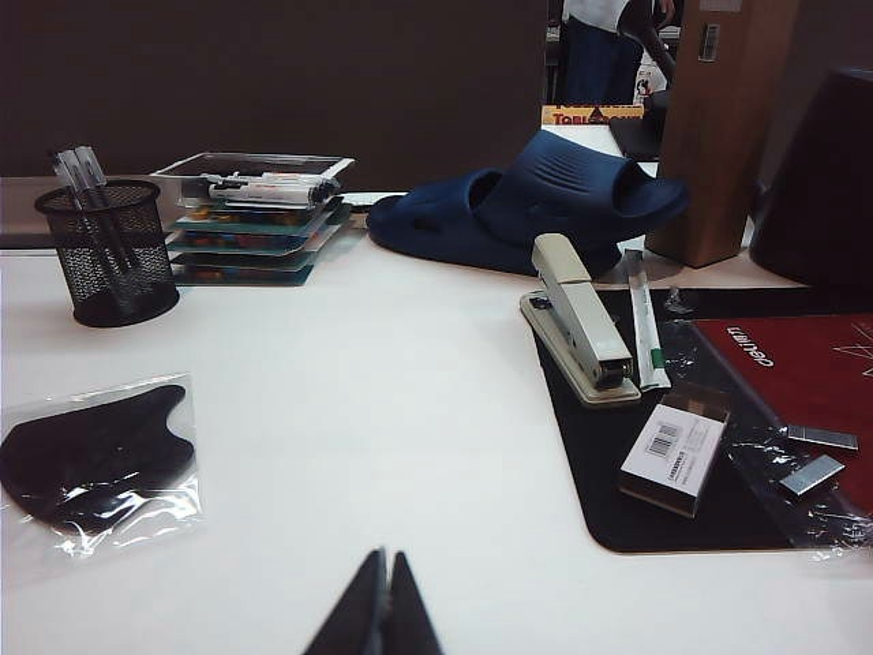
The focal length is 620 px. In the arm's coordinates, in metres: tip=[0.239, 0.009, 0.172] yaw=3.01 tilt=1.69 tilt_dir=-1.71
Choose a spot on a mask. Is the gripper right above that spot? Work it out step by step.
Mask: at (96, 457)
Spot straight below the gripper: below the picture
Offset right in the picture ≈ -0.201 m
Offset up in the picture ≈ 0.222 m
Picture right, in the arm's axes = (cos(yaw), sin(yaw)) = (cos(3.01), sin(3.01)) = (-0.991, 0.131)
Picture up, in the arm's axes = (-sin(yaw), cos(yaw)) = (-0.131, -0.991)
Move = offset right · picture right + offset up · picture up = -0.201 · (-0.991, 0.131) + 0.222 · (-0.131, -0.991) = (0.170, -0.246) m
Goal = tip + move = (0.239, 0.009) + (0.170, -0.246) = (0.409, -0.237) m
Length of the move = √(0.170² + (-0.246)²) = 0.299 m
Lined up (within 0.02 m)? 0.299 ≥ 0.02, so no
